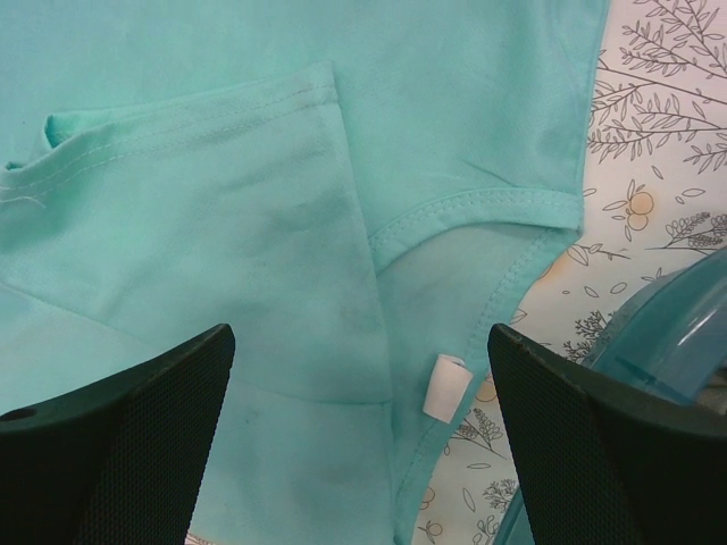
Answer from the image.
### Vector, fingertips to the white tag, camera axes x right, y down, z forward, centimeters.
(3.9, 2.6, 4.6)

